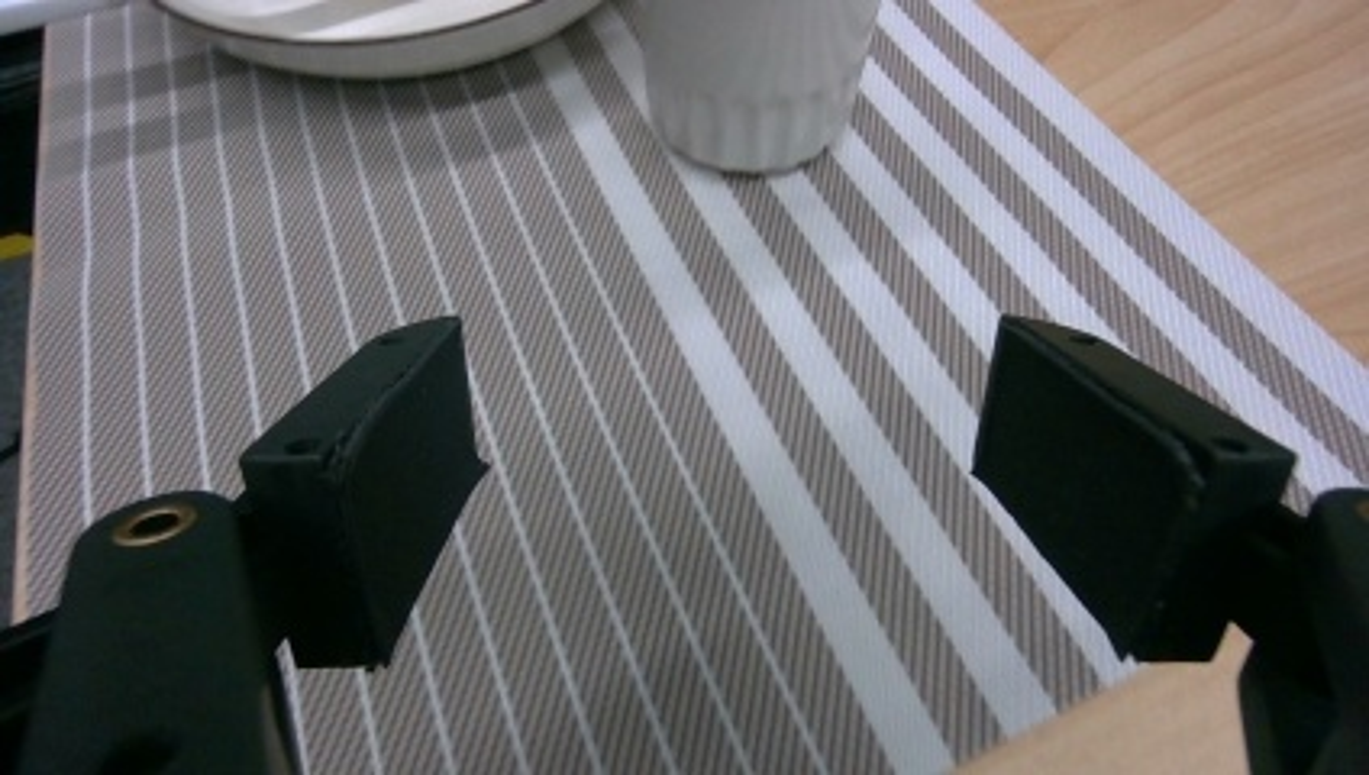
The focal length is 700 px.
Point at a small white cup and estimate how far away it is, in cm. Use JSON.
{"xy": [753, 59], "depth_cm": 17.0}
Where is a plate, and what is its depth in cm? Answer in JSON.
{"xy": [340, 40], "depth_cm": 18.9}
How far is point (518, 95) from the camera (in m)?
0.224
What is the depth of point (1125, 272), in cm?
18.6
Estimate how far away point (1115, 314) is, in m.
0.180
